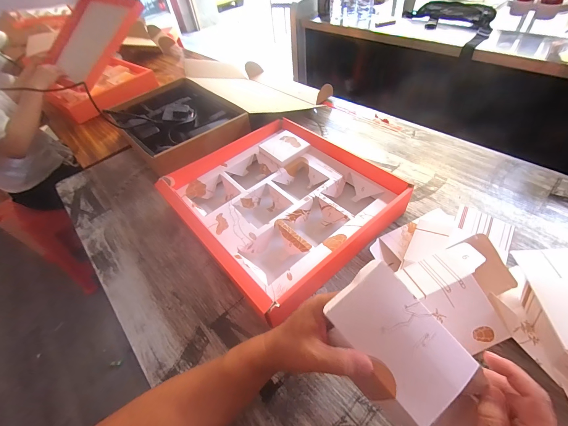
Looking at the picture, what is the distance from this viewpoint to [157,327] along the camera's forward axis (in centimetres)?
42.8

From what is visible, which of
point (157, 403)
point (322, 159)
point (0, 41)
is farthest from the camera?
point (0, 41)

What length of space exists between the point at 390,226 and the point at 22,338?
5.559 ft

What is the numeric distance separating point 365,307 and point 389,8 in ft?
4.697

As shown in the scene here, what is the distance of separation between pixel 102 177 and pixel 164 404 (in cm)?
63.3

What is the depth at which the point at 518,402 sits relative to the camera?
0.245 metres

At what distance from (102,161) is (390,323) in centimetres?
86.3

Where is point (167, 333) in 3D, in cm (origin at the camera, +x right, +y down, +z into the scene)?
(-18.0, 18.6, 42.0)

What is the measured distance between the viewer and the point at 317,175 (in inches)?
23.04

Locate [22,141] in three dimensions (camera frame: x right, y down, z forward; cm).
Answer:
(-85.9, -23.4, 89.3)

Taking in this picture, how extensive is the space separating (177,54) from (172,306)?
141.0cm

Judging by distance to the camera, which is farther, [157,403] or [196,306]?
[196,306]

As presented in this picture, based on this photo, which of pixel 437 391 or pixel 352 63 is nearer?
pixel 437 391

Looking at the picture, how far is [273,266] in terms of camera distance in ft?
1.552

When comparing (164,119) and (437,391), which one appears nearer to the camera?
(437,391)

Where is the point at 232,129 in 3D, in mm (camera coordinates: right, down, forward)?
(-131, -213, 690)

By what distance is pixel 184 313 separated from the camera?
438 mm

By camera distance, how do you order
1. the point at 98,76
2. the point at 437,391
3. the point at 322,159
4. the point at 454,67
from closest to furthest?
the point at 437,391 → the point at 322,159 → the point at 454,67 → the point at 98,76

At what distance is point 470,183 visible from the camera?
1.856ft

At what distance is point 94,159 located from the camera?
801 millimetres

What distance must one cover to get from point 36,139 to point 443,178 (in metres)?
1.259

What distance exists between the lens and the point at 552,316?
0.308 m

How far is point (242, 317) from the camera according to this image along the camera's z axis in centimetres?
42.2
